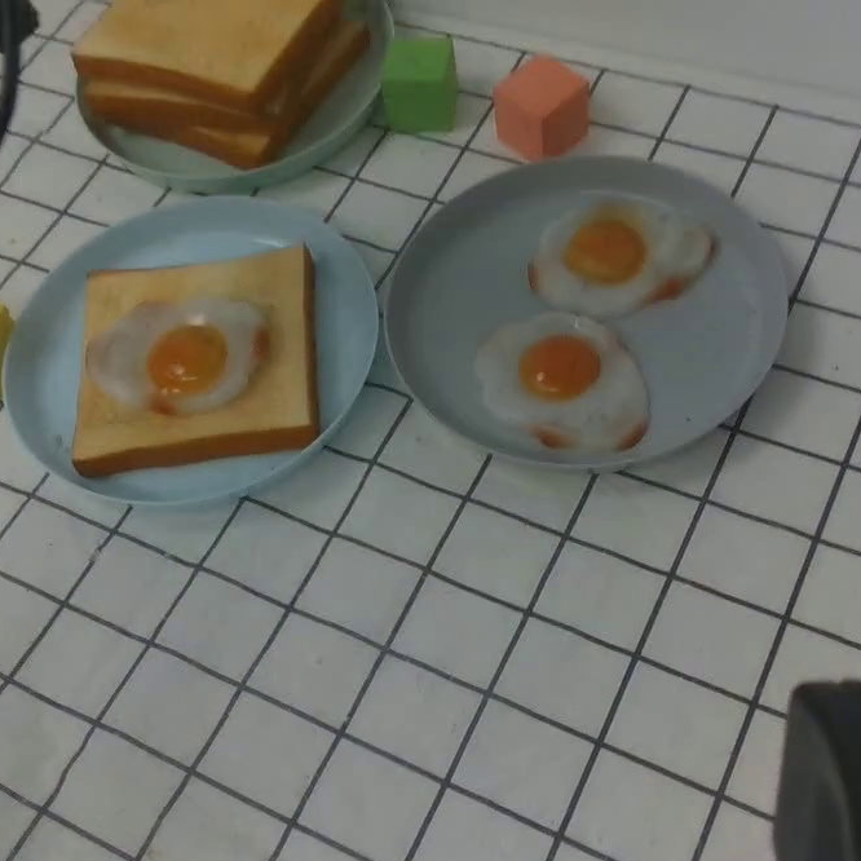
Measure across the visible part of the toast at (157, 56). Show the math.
Actual size ≈ 13.0 cm
Endpoints: (73, 56), (312, 56)
Apparent size = 312 - 73 = 239 px
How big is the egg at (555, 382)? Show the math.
Actual size ≈ 7.5 cm
Endpoints: (480, 382), (644, 382)
Apparent size = 644 - 480 = 164 px
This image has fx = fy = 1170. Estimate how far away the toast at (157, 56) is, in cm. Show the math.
Depth = focal length · actual size / apparent size = 1170 · 13.0 / 239 = 63.6 cm
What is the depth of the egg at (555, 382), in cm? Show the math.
Depth = focal length · actual size / apparent size = 1170 · 7.5 / 164 = 53.5 cm
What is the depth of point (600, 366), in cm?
54.4
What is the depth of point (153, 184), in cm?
66.1
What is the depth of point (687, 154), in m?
0.614
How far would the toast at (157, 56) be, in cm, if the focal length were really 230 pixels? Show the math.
Depth = focal length · actual size / apparent size = 230 · 13.0 / 239 = 12.5 cm
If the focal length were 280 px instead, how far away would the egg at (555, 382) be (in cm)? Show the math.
Depth = focal length · actual size / apparent size = 280 · 7.5 / 164 = 12.8 cm
